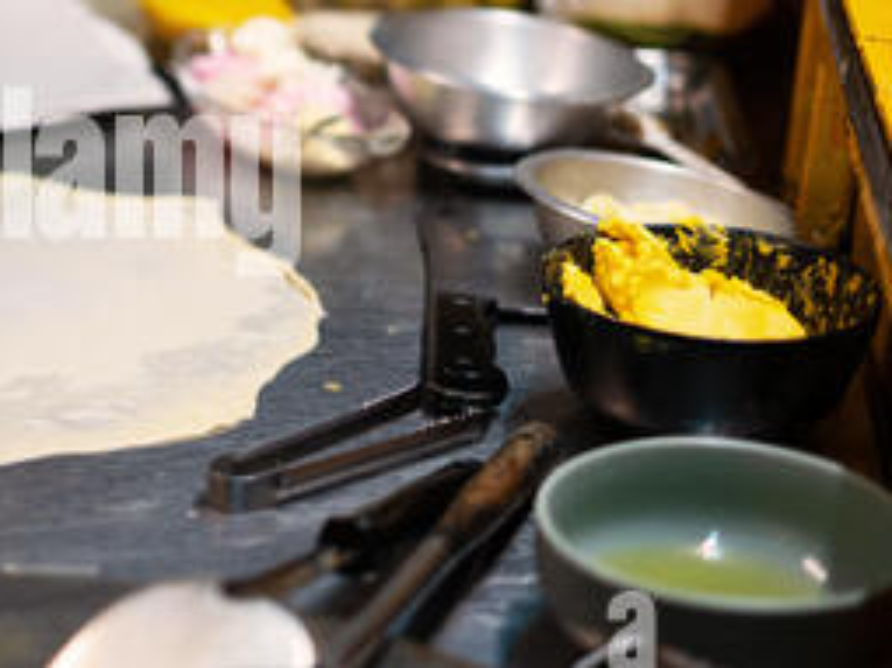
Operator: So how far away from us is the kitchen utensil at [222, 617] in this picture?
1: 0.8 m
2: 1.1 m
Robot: 2
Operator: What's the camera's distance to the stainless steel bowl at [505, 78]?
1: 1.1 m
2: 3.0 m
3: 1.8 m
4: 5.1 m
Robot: 3
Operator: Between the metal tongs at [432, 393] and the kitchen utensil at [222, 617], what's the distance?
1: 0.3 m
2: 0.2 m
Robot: 1
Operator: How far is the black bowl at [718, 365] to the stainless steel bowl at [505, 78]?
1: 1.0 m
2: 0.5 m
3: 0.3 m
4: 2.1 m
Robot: 2
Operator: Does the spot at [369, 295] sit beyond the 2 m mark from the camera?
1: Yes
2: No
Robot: 2
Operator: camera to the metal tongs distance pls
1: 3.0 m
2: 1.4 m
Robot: 2
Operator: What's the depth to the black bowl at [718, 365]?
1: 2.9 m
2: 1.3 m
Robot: 2
